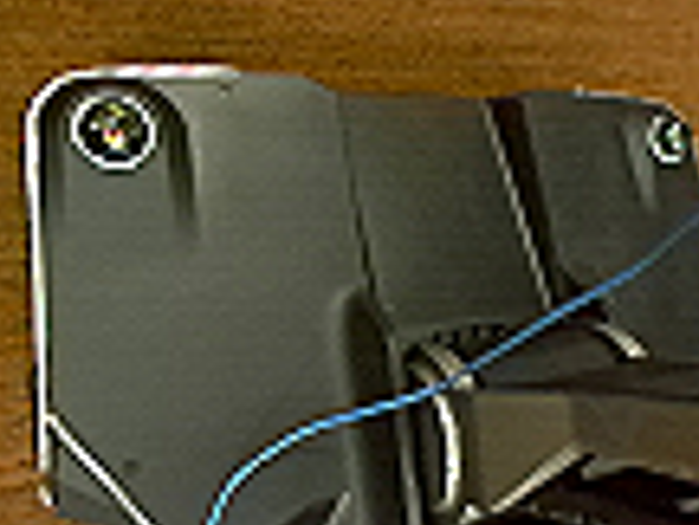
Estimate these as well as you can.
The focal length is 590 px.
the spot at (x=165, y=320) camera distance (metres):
0.430
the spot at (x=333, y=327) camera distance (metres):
0.449
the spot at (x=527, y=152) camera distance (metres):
0.565
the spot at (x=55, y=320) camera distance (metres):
0.415
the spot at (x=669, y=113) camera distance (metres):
0.613
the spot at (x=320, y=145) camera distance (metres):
0.492
